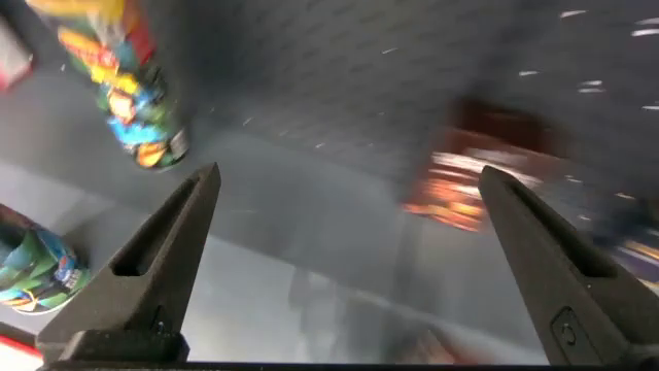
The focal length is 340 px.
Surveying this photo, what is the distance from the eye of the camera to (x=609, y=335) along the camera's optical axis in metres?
0.07

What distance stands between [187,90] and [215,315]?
0.878 ft

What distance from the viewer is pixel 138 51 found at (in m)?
0.30

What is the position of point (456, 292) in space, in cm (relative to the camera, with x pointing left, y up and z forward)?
(-14.8, -12.5, 38.9)

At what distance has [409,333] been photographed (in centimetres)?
35.6

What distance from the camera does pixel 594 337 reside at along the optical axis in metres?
0.07

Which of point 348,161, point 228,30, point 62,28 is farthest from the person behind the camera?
point 348,161

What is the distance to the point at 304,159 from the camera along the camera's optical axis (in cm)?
45.5

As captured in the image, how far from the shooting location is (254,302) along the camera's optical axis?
35.2cm

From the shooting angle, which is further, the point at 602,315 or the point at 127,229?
the point at 127,229

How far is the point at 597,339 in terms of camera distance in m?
0.07

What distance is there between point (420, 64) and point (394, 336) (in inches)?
10.83

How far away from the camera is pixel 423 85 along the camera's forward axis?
1.088ft

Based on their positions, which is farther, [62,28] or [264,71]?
[264,71]

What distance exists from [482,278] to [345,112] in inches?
10.09

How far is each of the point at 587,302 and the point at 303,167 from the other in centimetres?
39.8

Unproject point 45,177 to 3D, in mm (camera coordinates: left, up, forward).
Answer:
(334, 7, 395)

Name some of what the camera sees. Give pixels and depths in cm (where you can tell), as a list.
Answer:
- brown box (474, 176)
- cans (130, 93): 32.1 cm
